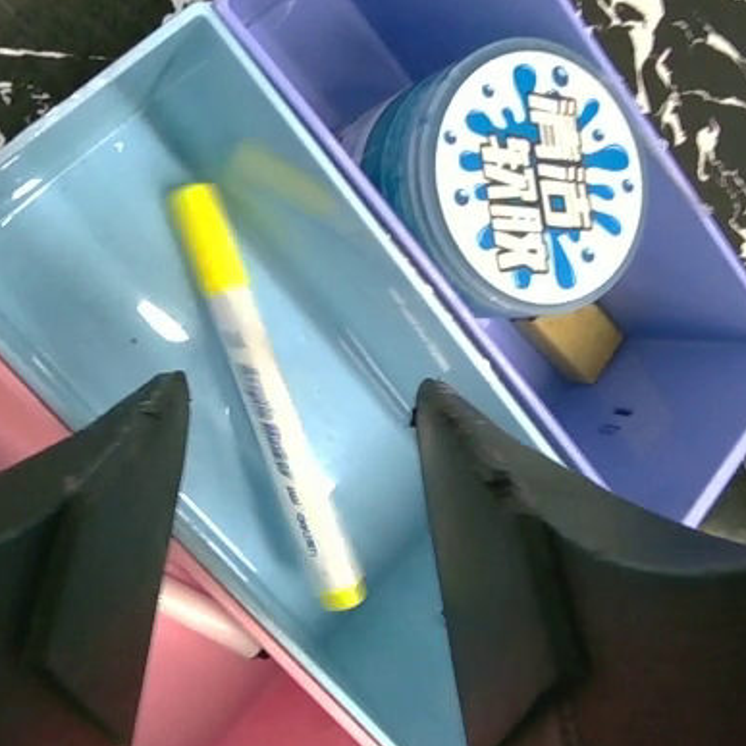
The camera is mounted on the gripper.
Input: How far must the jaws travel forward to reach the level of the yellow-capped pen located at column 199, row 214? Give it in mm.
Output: 70
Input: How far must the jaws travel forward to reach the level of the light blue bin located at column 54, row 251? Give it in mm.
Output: 58
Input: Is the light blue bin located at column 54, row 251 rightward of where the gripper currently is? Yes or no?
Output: no
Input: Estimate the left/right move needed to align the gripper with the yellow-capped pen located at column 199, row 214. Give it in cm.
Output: 2.8 to the left
